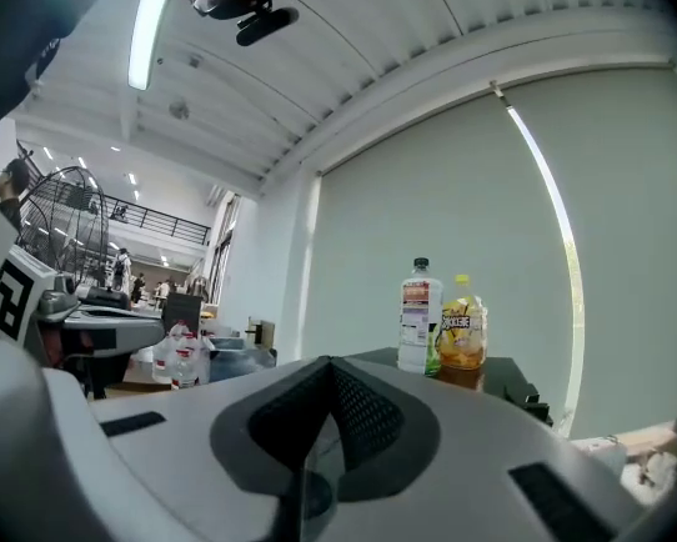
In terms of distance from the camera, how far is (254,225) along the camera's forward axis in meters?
2.50

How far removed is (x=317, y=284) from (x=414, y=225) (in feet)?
2.96

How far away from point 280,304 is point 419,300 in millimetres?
1377

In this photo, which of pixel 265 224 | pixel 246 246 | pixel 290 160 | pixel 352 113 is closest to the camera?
pixel 352 113

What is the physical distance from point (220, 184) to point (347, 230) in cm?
203.8

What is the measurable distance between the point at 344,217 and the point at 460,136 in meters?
1.04

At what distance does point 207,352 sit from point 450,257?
5.404 feet

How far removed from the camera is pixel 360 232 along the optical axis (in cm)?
138.6

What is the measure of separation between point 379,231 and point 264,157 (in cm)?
189.3

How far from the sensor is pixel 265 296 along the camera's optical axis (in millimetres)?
1769

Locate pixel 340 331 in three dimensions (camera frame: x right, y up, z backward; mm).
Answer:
(15, -437, -1327)

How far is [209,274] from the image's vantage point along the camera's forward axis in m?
5.11

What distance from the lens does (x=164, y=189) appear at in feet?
14.96

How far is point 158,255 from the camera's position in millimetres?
4839

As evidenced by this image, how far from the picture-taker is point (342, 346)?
50.53 inches

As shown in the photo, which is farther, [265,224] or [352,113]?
[265,224]

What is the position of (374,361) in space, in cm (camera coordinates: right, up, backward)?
(8.2, -20.7, -40.6)

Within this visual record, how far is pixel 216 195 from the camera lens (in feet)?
18.68

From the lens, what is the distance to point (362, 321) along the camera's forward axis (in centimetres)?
121.2

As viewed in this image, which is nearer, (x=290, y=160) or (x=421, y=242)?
(x=421, y=242)

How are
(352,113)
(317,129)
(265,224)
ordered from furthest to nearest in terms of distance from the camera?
1. (265,224)
2. (317,129)
3. (352,113)

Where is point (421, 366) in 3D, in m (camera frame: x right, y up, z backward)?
(0.150, -0.172, -0.306)
